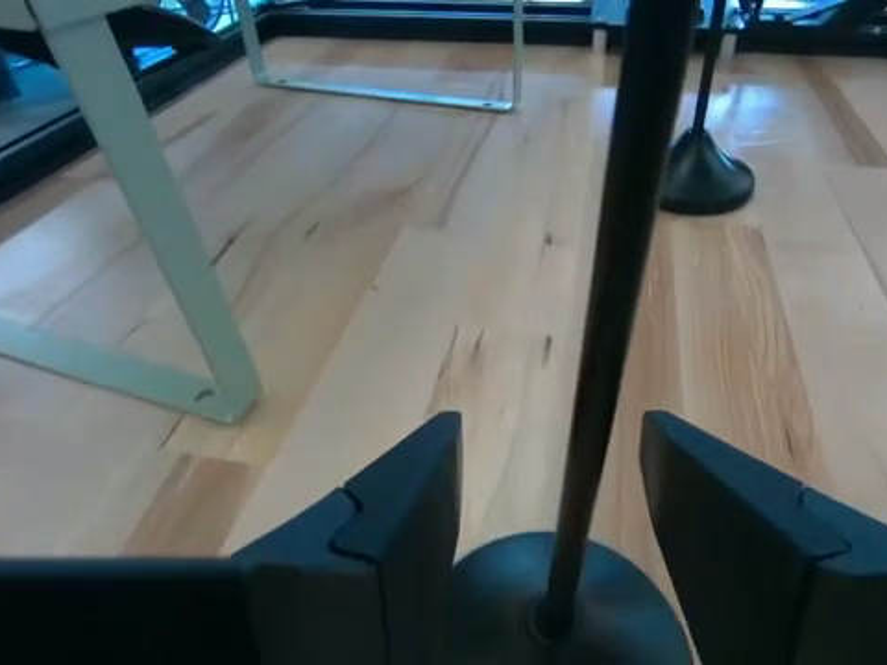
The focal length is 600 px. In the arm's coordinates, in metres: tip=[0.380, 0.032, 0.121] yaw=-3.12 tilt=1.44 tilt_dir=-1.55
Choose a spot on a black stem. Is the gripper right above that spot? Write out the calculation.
Black stem: pixel (651, 71)
Spot straight below the gripper: (556, 607)
Error right in the image ≈ 0.006 m
Error up in the image ≈ -0.031 m (measured in the arm's xy plane; from this camera angle, the point appears above the landing spot)
Image right, in the arm's axes = (cos(yaw), sin(yaw)) = (cos(-3.12), sin(-3.12)) = (-1.000, -0.022)
Image up, in the arm's axes = (-sin(yaw), cos(yaw)) = (0.022, -1.000)
Move = error right × image right + error up × image up = 0.006 × (-1.000, -0.022) + (-0.031) × (0.022, -1.000) = (-0.007, 0.031) m
Target = tip + move = (0.380, 0.032) + (-0.007, 0.031) = (0.373, 0.063) m
Distance to move = √((-0.007)² + 0.031²) = 0.032 m
Lined up (within 0.02 m)? 0.032 ≥ 0.02, so no
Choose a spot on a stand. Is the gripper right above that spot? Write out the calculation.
Stand: pixel (708, 187)
Spot straight below the gripper: (556, 607)
Error right in the image ≈ 0.100 m
Error up in the image ≈ 0.229 m
Image right, in the arm's axes = (cos(yaw), sin(yaw)) = (cos(-3.12), sin(-3.12)) = (-1.000, -0.022)
Image up, in the arm's axes = (-sin(yaw), cos(yaw)) = (0.022, -1.000)
Move = error right × image right + error up × image up = 0.100 × (-1.000, -0.022) + 0.229 × (0.022, -1.000) = (-0.095, -0.231) m
Target = tip + move = (0.380, 0.032) + (-0.095, -0.231) = (0.285, -0.199) m
Distance to move = √((-0.095)² + (-0.231)²) = 0.250 m
Lined up (within 0.02 m)? 0.250 ≥ 0.02, so no
